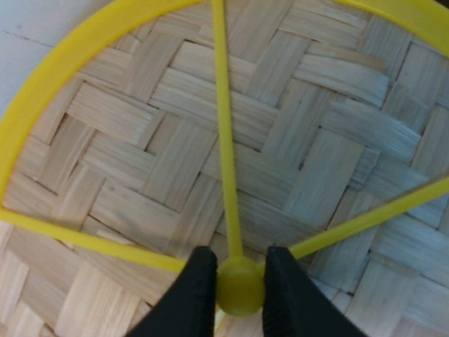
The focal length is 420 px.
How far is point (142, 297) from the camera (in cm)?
13.0
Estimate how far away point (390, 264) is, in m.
0.12
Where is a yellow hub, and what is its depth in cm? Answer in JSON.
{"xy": [239, 287], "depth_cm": 11.2}
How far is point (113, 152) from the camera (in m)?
0.14
